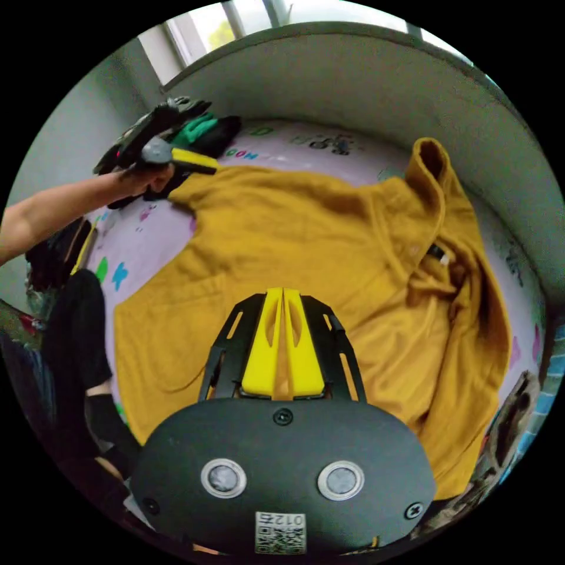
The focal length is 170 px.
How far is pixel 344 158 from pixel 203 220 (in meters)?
0.308

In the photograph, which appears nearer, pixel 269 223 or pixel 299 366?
pixel 299 366

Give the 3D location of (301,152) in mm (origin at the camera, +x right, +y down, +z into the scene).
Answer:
(40, -305, 295)

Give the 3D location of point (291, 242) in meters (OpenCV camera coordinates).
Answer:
(0.010, -0.059, 0.205)

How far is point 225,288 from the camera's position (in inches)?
7.57

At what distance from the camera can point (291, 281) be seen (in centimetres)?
18.7

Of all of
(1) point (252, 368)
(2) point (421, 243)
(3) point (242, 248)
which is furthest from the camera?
(3) point (242, 248)

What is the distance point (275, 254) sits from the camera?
0.660 feet

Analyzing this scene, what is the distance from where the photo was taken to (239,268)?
0.197 metres

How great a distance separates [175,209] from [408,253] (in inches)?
16.76

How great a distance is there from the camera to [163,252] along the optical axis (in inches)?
10.15

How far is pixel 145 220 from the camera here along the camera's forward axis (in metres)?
0.320

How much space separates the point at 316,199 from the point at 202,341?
0.802 feet

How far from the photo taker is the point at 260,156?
1.012ft

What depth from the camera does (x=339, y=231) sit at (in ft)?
0.637

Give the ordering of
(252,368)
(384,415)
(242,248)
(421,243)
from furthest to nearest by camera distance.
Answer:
(242,248)
(421,243)
(252,368)
(384,415)

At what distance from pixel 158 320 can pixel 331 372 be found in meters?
0.237

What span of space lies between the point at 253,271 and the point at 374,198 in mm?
179

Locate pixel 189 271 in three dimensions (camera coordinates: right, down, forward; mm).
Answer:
(-129, -24, 205)

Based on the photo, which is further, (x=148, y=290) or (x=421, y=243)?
(x=148, y=290)

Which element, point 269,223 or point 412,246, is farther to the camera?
point 269,223

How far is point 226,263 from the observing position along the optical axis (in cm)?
19.8

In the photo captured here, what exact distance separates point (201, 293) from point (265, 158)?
32.3cm
